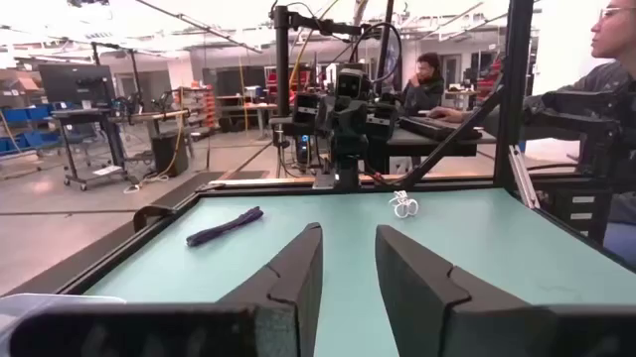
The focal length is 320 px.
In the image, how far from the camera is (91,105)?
4.110 metres

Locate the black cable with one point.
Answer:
(224,227)

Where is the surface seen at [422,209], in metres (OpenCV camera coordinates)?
(0.234, 0.065, 0.735)

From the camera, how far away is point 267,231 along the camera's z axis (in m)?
0.672

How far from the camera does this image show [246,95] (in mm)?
5515

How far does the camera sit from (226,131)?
18.543 ft

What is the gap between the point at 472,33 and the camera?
15.666ft

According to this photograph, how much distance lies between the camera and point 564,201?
2.466 feet

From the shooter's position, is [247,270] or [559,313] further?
[247,270]

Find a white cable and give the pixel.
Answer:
[404, 206]

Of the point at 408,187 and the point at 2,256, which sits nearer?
the point at 408,187

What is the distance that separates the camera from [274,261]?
74 millimetres

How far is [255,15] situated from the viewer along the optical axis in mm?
5081

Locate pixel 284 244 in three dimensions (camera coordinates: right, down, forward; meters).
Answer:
(-0.069, 0.121, 0.618)

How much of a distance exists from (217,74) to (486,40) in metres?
4.319

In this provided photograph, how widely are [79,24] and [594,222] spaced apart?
6196 mm

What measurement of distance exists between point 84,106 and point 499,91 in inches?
189.27

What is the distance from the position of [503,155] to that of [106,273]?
2.899ft

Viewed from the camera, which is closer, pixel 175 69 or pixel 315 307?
pixel 315 307
